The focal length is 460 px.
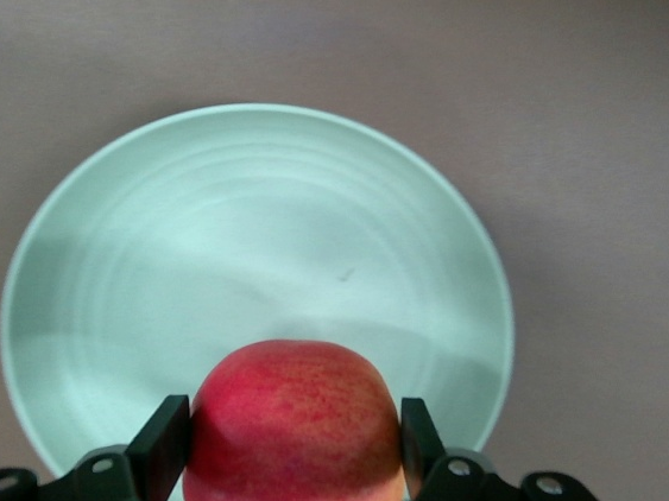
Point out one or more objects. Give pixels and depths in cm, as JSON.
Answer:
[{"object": "plate", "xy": [256, 248], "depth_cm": 21.3}, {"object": "apple", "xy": [292, 438], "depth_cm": 12.8}]

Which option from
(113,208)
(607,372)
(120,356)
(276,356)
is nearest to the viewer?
(276,356)

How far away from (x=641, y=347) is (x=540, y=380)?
57 mm

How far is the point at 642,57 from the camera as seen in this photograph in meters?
0.210

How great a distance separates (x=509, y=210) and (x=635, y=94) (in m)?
0.078

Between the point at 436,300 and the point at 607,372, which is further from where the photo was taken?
the point at 607,372

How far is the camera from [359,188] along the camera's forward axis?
0.675 ft

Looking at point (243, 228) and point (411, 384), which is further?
point (411, 384)

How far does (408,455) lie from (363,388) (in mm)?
23

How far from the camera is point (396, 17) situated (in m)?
0.198

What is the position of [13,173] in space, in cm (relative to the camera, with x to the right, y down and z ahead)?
(-14.4, -3.4, 20.3)

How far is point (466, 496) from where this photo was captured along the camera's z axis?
0.101m

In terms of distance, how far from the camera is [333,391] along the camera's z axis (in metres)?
0.137

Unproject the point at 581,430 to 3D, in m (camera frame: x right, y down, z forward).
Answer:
(0.138, 0.100, 0.256)

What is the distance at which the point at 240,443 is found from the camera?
0.130 meters

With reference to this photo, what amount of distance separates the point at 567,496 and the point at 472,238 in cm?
11.8

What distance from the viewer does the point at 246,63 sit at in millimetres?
198

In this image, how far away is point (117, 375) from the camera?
222 mm
